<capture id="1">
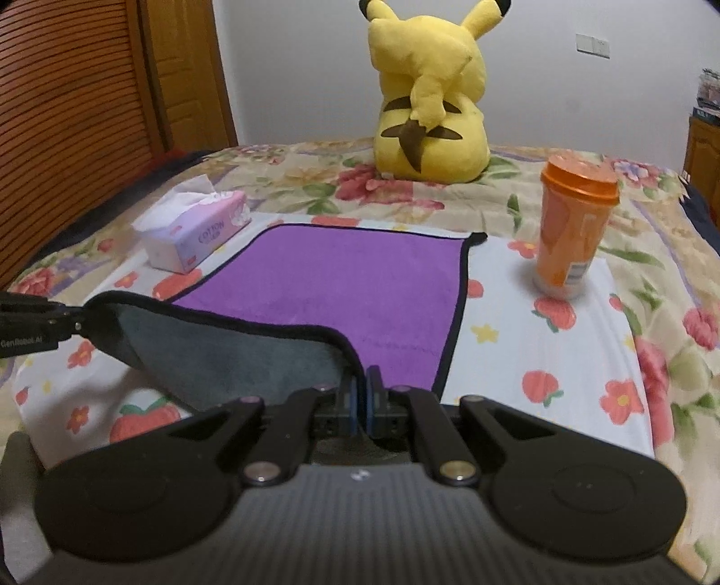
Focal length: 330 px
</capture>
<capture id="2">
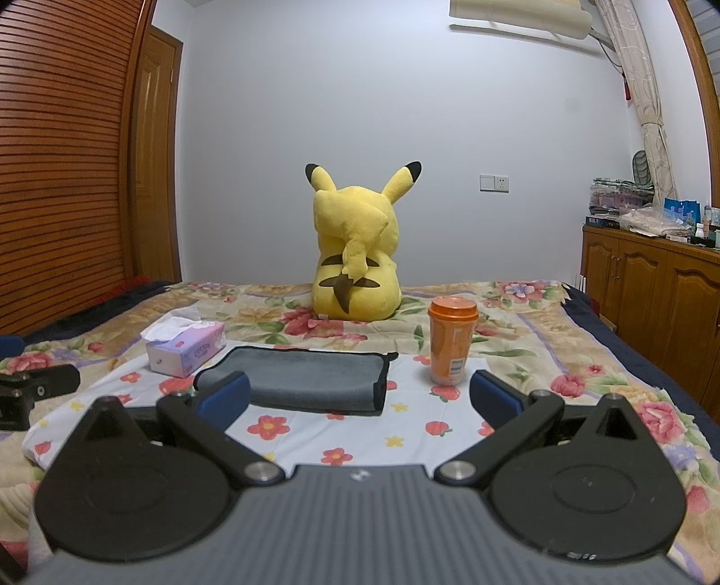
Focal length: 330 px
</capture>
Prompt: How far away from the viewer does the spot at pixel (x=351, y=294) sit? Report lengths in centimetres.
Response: Roughly 83.5 centimetres.

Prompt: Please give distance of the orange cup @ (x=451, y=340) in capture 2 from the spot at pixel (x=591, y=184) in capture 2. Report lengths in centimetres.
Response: Roughly 178.9 centimetres.

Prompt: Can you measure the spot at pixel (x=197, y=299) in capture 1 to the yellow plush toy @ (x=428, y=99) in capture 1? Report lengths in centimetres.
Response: Just about 48.5 centimetres.

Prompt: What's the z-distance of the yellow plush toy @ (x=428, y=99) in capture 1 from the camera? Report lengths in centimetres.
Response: The depth is 50.2 centimetres.

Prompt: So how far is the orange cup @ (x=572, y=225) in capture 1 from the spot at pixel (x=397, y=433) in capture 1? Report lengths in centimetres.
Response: It's about 26.2 centimetres.

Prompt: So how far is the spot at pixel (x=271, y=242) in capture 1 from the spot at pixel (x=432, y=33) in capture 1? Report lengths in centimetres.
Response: The distance is about 46.0 centimetres.

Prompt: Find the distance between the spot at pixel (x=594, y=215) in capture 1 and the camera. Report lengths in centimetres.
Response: That's 23.7 centimetres.

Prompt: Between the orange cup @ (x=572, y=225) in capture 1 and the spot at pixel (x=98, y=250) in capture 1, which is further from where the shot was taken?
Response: It would be the spot at pixel (x=98, y=250) in capture 1.

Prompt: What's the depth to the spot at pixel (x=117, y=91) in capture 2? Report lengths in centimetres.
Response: Around 75.0 centimetres.

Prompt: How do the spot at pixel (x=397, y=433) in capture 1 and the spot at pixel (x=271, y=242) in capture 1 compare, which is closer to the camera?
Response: It looks like the spot at pixel (x=397, y=433) in capture 1 is nearer.

